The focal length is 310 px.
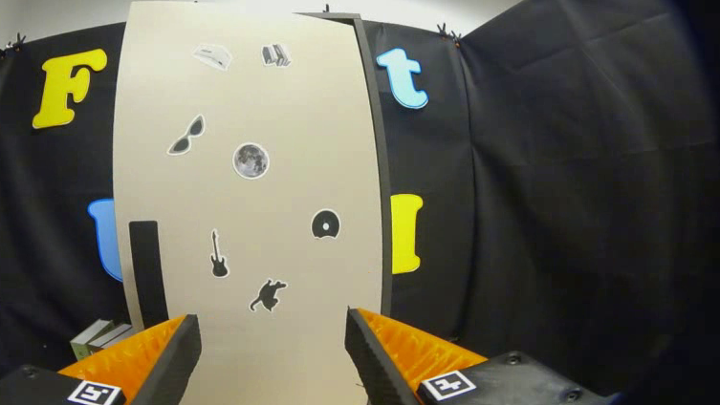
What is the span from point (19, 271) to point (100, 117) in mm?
641

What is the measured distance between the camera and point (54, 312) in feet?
1.756

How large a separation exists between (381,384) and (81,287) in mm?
921

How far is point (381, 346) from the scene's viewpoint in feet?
0.383

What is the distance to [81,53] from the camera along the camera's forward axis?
0.582m

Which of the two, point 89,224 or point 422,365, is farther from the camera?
point 89,224

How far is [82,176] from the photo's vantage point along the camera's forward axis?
23.73 inches

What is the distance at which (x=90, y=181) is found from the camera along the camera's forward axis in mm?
613

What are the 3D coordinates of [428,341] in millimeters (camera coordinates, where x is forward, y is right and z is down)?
(116, 32, 64)

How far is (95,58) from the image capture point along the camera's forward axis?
1.979 feet

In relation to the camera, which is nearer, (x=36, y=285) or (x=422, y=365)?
(x=422, y=365)

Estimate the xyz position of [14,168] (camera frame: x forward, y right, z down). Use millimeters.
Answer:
(489, -992, -102)

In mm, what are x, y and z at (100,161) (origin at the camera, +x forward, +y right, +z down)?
(625, -686, -122)

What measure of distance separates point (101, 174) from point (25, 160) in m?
0.307

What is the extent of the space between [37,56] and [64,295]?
0.955 metres

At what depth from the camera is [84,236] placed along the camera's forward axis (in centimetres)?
60.1

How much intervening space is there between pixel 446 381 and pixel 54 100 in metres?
1.120

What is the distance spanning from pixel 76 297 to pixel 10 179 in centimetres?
48.0

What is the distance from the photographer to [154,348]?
0.319 ft

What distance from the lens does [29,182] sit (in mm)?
518
